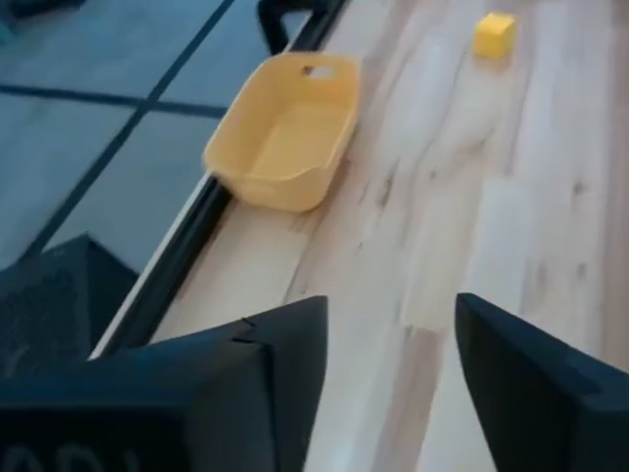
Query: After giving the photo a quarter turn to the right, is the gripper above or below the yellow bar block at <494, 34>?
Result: Above.
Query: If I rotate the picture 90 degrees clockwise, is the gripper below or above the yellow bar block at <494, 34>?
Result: Above.
